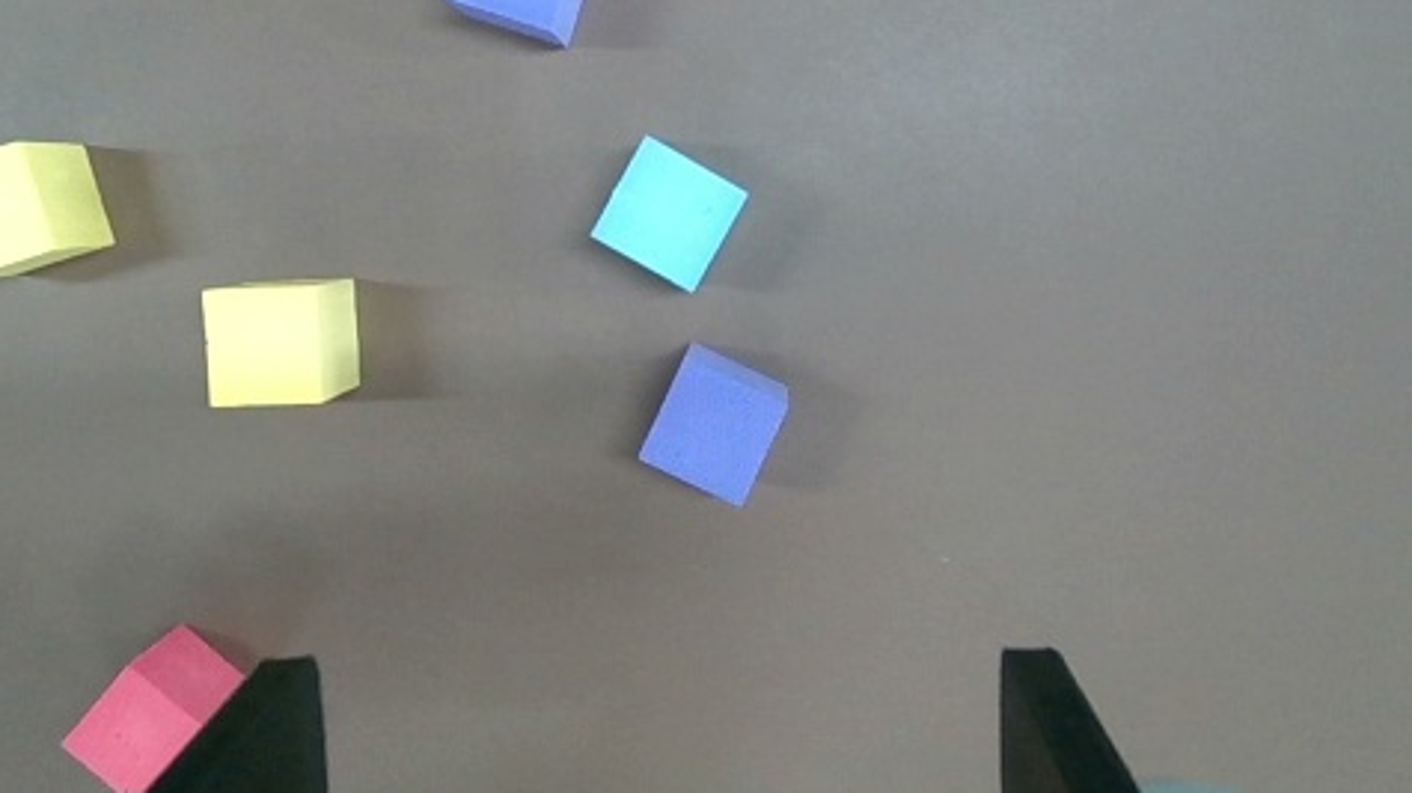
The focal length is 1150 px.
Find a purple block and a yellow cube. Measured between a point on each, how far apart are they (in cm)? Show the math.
Purple block: at (720, 414), depth ≈ 59.6 cm
Yellow cube: at (13, 206), depth ≈ 59.4 cm
Difference in the image plane ≈ 38.4 cm
Depth difference = 59.6 − 59.4 = 0.2 cm
Distance = √(difference in the image plane² + depth difference²) = √(38.4² + 0.2²) = 38.4 cm
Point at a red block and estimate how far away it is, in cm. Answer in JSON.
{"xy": [179, 681], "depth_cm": 61.6}
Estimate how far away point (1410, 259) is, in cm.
63.7
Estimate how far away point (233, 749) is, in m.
0.124
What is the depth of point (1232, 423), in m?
0.645
